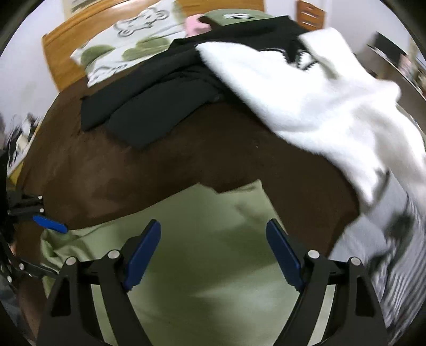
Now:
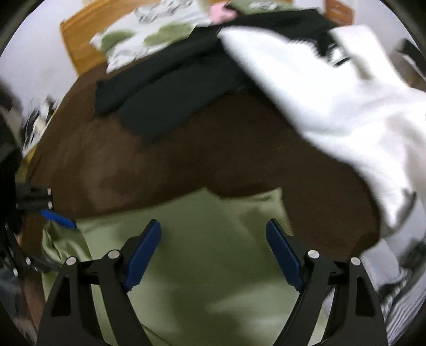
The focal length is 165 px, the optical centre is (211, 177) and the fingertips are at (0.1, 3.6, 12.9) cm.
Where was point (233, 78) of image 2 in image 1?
[212, 88]
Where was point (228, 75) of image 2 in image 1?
[207, 86]
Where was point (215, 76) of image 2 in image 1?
[195, 87]
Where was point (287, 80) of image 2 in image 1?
[260, 86]
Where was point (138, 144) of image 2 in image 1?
[128, 155]
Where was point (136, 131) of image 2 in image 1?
[125, 142]
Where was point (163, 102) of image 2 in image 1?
[148, 113]
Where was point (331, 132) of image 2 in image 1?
[303, 129]
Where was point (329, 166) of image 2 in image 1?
[304, 158]
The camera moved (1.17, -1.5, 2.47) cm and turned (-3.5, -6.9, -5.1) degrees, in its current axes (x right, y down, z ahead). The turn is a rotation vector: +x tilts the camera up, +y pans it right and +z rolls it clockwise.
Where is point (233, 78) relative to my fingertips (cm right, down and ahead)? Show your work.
Same point in image 1: (212, 88)
Lens distortion: too large to triangulate
Depth by eye ≈ 26.7 cm
Right of the camera ≈ 4.2 cm
Down from the camera ≈ -18.5 cm
From the fingertips = (right, down, depth) - fingertips = (4.2, -18.5, 26.7) - (0.1, 3.6, 12.9) = (4.1, -22.1, 13.8) cm
Between the fingers? no
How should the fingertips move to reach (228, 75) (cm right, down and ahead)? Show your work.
Same point in image 1: (207, 86)
Lens distortion: too large to triangulate
Depth by eye ≈ 26.0 cm
Right of the camera ≈ 3.1 cm
Down from the camera ≈ -18.7 cm
From the fingertips = (right, down, depth) - fingertips = (3.1, -18.7, 26.0) - (0.1, 3.6, 12.9) = (3.0, -22.3, 13.1) cm
Between the fingers? no
